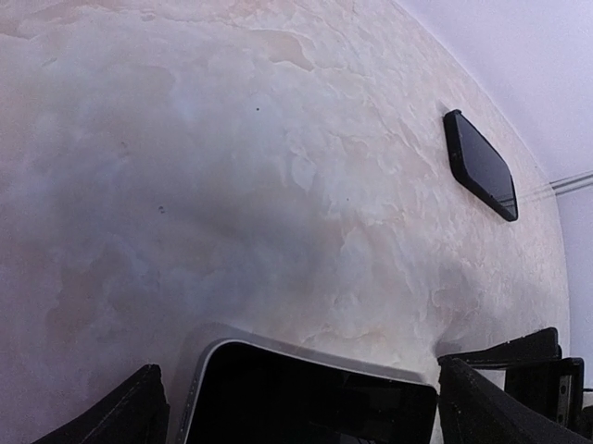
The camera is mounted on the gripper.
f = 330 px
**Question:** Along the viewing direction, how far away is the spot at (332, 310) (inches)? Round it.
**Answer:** 6 in

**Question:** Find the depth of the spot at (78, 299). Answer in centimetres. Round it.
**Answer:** 9 cm

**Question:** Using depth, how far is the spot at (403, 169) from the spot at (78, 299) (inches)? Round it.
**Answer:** 8 in

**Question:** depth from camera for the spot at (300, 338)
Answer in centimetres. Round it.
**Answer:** 13 cm

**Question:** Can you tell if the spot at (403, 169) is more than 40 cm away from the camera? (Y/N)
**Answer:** N

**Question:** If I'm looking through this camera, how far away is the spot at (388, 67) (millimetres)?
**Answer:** 237 mm

